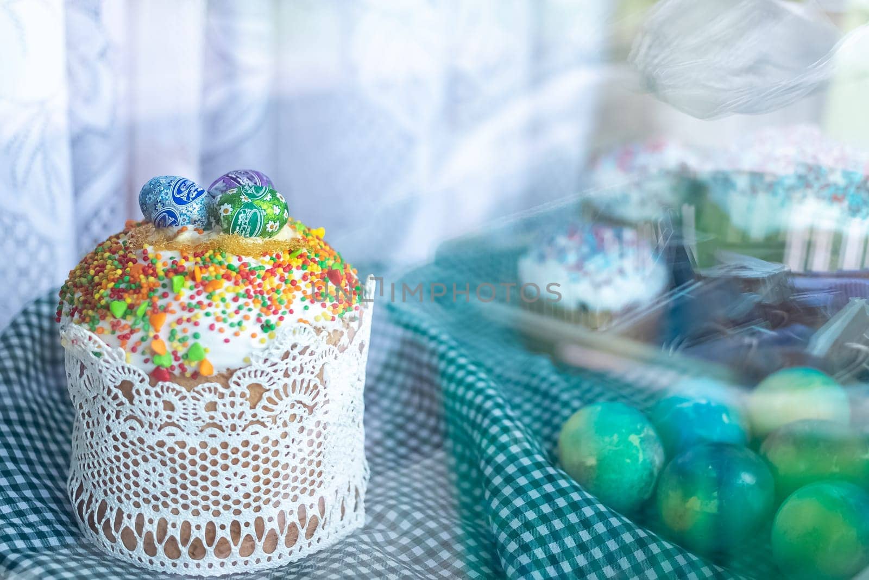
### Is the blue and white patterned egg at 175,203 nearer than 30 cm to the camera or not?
no

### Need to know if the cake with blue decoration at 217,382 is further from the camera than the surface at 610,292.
no

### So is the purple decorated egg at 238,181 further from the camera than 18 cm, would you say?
yes

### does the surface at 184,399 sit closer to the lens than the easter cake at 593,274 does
yes

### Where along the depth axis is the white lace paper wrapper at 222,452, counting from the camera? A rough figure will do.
41 cm

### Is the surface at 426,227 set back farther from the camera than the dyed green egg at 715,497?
yes

